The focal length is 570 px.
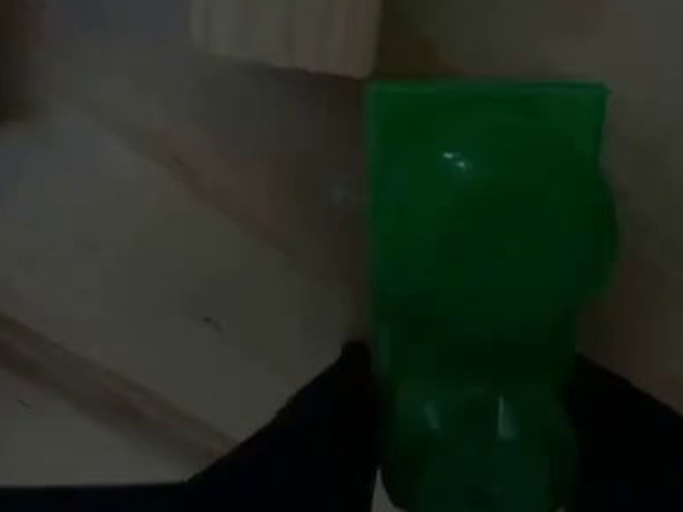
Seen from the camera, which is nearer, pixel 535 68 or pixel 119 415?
pixel 535 68

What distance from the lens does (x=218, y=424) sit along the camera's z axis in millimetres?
109

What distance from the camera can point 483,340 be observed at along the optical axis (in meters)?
0.073

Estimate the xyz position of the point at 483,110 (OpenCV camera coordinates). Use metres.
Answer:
(0.018, -0.018, 0.069)

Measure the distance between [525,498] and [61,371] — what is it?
3.26 inches

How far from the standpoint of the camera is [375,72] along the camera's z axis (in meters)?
0.083

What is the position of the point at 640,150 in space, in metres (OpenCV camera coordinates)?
(0.046, -0.016, 0.083)

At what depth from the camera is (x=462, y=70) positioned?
81 millimetres

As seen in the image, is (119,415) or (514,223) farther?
(119,415)

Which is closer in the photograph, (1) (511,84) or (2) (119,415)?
(1) (511,84)

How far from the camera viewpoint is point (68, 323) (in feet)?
0.337

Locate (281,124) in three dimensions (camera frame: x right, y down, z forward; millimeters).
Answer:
(-9, -20, 87)

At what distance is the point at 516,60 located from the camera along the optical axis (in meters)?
0.080

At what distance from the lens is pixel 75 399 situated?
0.109 meters

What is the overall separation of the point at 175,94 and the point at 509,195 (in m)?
0.051

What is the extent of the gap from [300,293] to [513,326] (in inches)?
1.52

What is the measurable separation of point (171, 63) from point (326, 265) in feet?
0.124

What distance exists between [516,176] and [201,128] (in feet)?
0.157

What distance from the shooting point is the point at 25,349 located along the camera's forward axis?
105mm

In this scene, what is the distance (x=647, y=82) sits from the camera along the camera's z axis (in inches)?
3.10

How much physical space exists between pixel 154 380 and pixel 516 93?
0.080m
